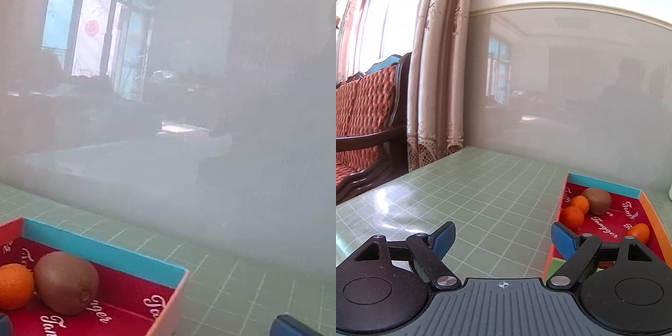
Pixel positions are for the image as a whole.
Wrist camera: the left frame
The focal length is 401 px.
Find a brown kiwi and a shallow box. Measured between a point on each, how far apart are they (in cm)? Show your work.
Brown kiwi: pixel (66, 283), depth ~ 31.6 cm
Shallow box: pixel (104, 248), depth ~ 34.6 cm
Offset in the image plane ~ 3.8 cm
Depth offset = 34.6 - 31.6 = 3.0 cm
Straight-line distance = sqrt(offset in the image plane**2 + depth offset**2) = sqrt(3.8**2 + 3.0**2) = 4.8 cm
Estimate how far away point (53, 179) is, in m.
0.65
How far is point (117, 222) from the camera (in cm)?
55.2
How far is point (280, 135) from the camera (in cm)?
47.6
